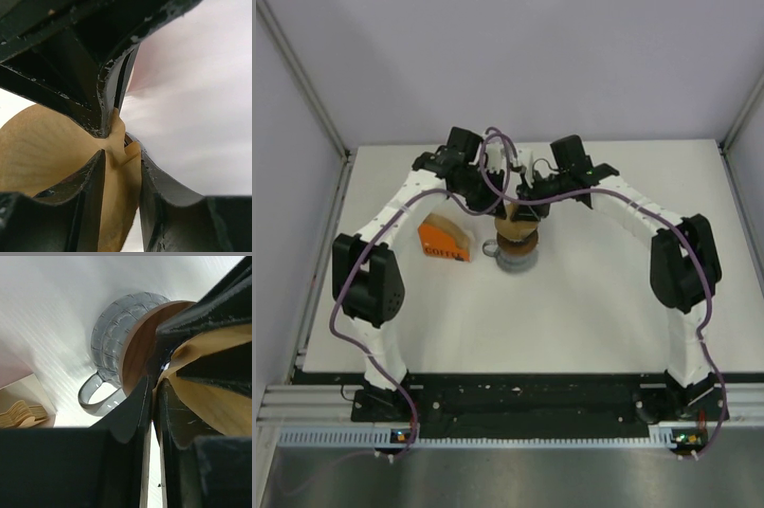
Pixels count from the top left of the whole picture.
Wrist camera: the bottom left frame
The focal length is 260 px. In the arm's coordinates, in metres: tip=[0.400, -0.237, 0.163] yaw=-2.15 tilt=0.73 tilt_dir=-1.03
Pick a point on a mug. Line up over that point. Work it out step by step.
Mug: at (116, 333)
Where the gripper would land: (137, 367)
Gap right in the image ≈ -0.001 m
Gap up in the image ≈ 0.014 m
Image right, in the arm's axes = (cos(yaw), sin(yaw)) = (cos(-2.15), sin(-2.15)) = (-0.547, -0.837)
Image up, in the arm's axes = (-sin(yaw), cos(yaw)) = (0.837, -0.547)
Move = gap right × image right + gap up × image up = -0.001 × (-0.547, -0.837) + 0.014 × (0.837, -0.547) = (0.012, -0.007) m
Goal = tip + move = (0.400, -0.237) + (0.012, -0.007) = (0.412, -0.244) m
Length of the move = √(0.012² + (-0.007)²) = 0.014 m
Lined up already (within 0.02 m)? 0.014 < 0.02, so yes
